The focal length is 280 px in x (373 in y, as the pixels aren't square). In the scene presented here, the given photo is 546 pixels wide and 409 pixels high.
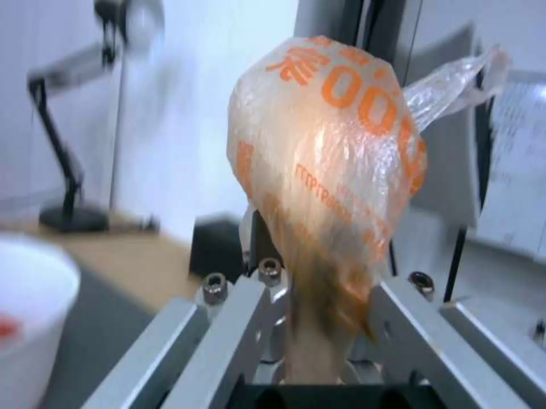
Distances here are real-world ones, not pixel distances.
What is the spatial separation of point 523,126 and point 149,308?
2719 millimetres

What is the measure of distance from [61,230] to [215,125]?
0.389m

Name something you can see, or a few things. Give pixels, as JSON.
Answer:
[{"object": "bun", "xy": [326, 170]}]

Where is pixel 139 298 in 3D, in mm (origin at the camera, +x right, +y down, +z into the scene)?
(-226, 120, 464)

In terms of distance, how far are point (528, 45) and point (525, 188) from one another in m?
0.939

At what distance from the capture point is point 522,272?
7.106 feet

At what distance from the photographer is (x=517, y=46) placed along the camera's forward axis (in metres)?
2.289

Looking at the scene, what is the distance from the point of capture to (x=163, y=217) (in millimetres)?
804

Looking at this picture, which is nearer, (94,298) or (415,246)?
(94,298)

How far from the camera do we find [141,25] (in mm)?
603

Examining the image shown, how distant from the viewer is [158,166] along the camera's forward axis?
800mm

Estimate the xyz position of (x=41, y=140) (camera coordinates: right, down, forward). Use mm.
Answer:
(-807, -166, 951)

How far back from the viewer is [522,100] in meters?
2.082

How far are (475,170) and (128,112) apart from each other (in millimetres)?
1464

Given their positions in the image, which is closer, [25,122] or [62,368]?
[62,368]

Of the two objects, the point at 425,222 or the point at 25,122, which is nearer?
the point at 25,122

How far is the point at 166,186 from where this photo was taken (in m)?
0.792

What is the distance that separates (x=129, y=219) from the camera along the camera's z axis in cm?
78.3
